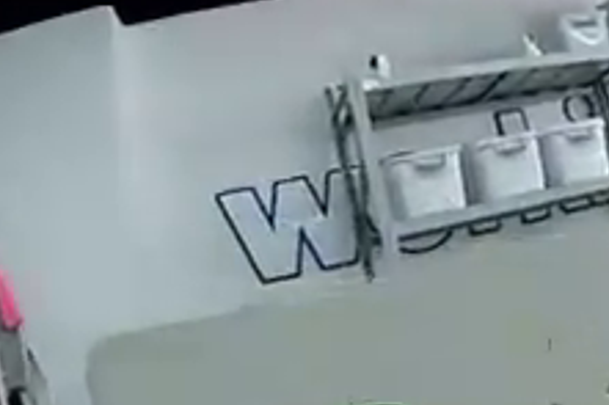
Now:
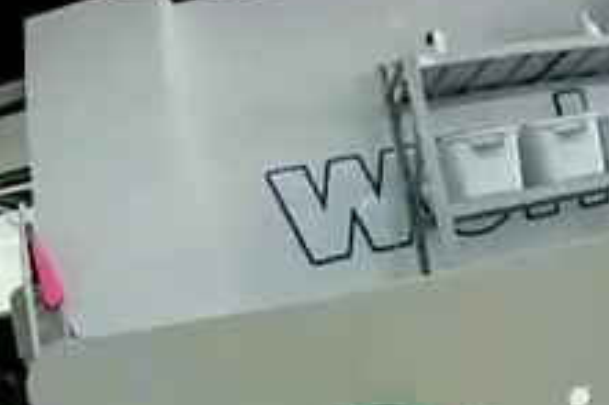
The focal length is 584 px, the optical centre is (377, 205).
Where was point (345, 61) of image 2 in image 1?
[292, 85]
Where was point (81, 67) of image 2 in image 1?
[35, 90]
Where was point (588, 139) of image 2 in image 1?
[528, 157]
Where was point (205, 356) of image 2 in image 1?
[219, 342]
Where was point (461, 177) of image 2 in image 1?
[405, 197]
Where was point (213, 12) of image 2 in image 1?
[163, 36]
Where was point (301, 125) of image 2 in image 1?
[249, 147]
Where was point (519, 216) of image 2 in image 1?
[462, 233]
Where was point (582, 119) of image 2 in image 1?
[523, 138]
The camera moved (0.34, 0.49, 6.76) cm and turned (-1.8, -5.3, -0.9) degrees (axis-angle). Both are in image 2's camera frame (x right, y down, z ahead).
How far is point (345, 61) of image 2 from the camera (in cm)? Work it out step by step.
Same point in image 1: (292, 85)
Lens distortion: small
Corrected for the turn = (292, 85) rotated by (1.8, 5.3, 0.9) degrees = (348, 66)
Disparity in y = 66 − 61 = 5 px, too small to triangulate
Estimated depth ≈ 278.3 cm
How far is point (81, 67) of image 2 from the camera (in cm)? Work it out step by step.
Same point in image 1: (35, 90)
Lens distortion: too large to triangulate
Estimated depth ≈ 250.5 cm
